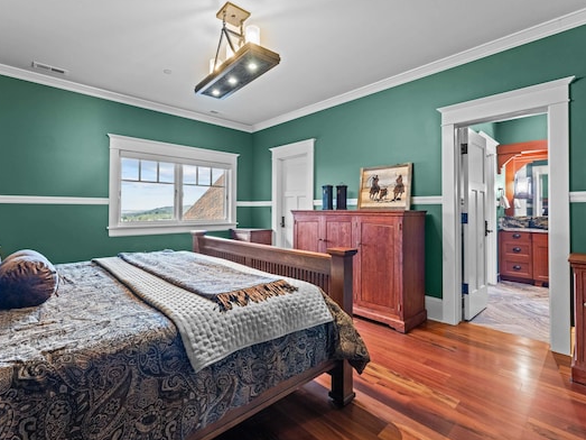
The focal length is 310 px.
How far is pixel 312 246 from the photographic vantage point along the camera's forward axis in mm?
3644

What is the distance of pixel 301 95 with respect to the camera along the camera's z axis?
398cm

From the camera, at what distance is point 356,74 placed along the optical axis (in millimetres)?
3362

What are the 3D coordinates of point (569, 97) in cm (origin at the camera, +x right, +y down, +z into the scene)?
(216, -96, 242)

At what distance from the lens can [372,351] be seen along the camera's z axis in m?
2.52

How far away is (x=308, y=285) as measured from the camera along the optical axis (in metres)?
1.72

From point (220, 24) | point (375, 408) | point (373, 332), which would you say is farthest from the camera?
point (373, 332)

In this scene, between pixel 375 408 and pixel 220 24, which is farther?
pixel 220 24

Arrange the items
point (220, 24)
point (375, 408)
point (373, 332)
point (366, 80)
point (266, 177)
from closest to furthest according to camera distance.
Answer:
point (375, 408)
point (220, 24)
point (373, 332)
point (366, 80)
point (266, 177)

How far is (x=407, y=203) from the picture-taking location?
10.9ft

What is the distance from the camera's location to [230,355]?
131cm

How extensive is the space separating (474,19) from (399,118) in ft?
3.72

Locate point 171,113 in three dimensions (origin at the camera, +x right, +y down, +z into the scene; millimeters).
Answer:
(-1727, -1512, 4323)

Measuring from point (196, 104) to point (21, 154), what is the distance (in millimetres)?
2046

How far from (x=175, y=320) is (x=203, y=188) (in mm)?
3847

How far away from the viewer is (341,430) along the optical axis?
163cm

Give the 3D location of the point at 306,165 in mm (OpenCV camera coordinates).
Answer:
(198, -824, 4624)

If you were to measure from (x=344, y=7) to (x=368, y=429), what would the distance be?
2.73m

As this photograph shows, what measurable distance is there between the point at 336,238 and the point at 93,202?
293 centimetres

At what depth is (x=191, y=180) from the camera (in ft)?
15.3

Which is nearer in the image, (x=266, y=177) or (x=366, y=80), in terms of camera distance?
(x=366, y=80)

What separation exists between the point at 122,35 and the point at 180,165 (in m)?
2.12

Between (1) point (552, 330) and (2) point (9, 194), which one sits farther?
(2) point (9, 194)
